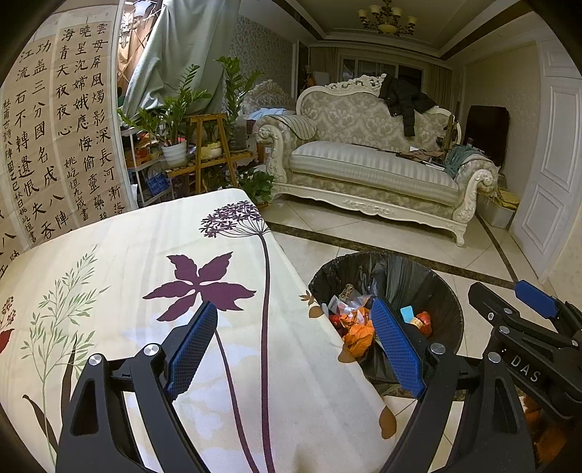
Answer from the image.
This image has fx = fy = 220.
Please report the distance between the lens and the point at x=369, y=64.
13.1 ft

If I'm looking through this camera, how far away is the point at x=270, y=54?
9.2 ft

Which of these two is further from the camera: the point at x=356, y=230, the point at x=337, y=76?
the point at x=337, y=76

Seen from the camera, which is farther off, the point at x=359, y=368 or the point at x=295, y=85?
the point at x=295, y=85

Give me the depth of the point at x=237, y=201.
1.4 ft

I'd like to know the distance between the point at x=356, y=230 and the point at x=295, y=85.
13.6 ft

